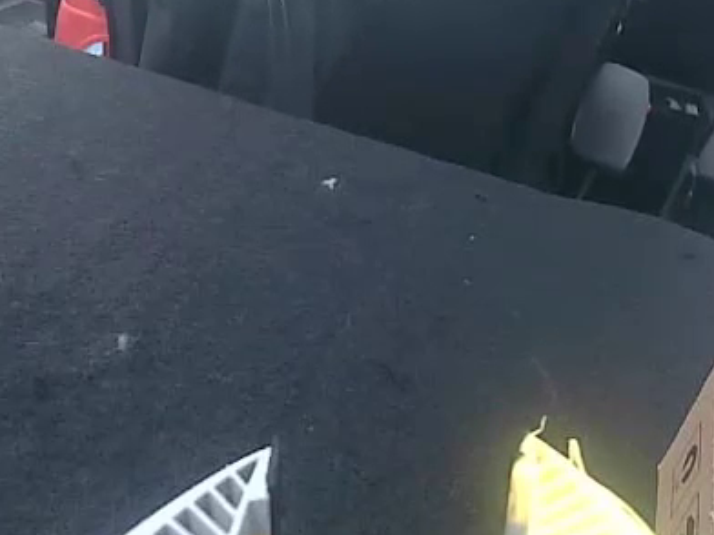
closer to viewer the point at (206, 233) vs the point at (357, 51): the point at (206, 233)
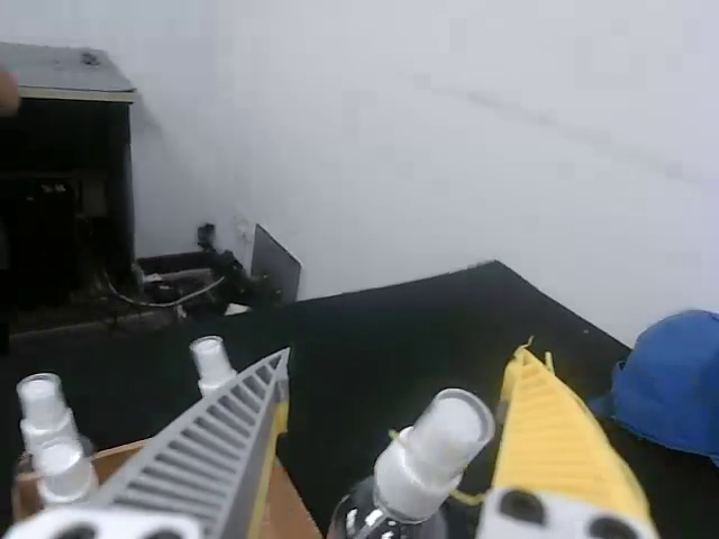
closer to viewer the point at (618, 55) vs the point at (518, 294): the point at (618, 55)
